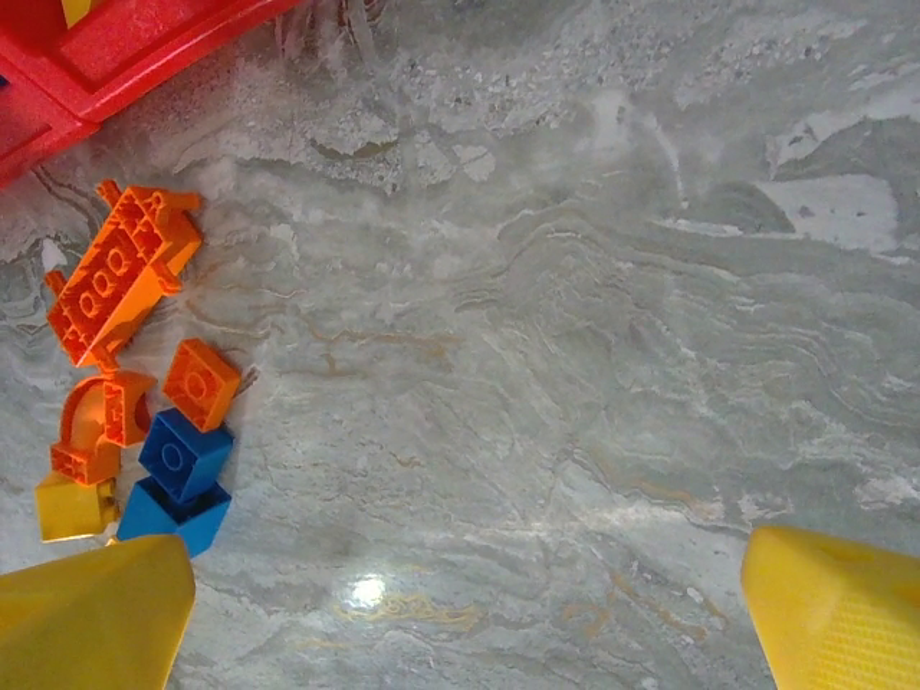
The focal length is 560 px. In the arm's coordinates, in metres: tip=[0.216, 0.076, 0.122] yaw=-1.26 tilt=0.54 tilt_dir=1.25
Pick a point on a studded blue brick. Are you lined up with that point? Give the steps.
Studded blue brick: at (180, 456)
Going straight down, the gripper lands at: (606, 408)
Error right in the picture ≈ -0.187 m
Error up in the picture ≈ -0.033 m
Picture right, in the arm's axes = (cos(yaw), sin(yaw)) = (cos(-1.26), sin(-1.26)) = (0.306, -0.952)
Picture up, in the arm's axes = (-sin(yaw), cos(yaw)) = (0.952, 0.306)
Move = error right · picture right + error up · picture up = -0.187 · (0.306, -0.952) + (-0.033) · (0.952, 0.306) = (-0.089, 0.168) m
Goal = tip + move = (0.216, 0.076) + (-0.089, 0.168) = (0.127, 0.244) m
Length of the move = √((-0.089)² + 0.168²) = 0.190 m
Lined up (within 0.02 m)? 0.190 ≥ 0.02, so no
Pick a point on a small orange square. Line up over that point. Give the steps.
Small orange square: at (203, 384)
Going straight down, the gripper lands at: (606, 408)
Error right in the picture ≈ -0.177 m
Error up in the picture ≈ -0.001 m
Picture right, in the arm's axes = (cos(yaw), sin(yaw)) = (cos(-1.26), sin(-1.26)) = (0.306, -0.952)
Picture up, in the arm's axes = (-sin(yaw), cos(yaw)) = (0.952, 0.306)
Move = error right · picture right + error up · picture up = -0.177 · (0.306, -0.952) + (-0.001) · (0.952, 0.306) = (-0.055, 0.168) m
Goal = tip + move = (0.216, 0.076) + (-0.055, 0.168) = (0.161, 0.244) m
Length of the move = √((-0.055)² + 0.168²) = 0.177 m
Lined up before moving (within 0.02 m)? 0.177 ≥ 0.02, so no
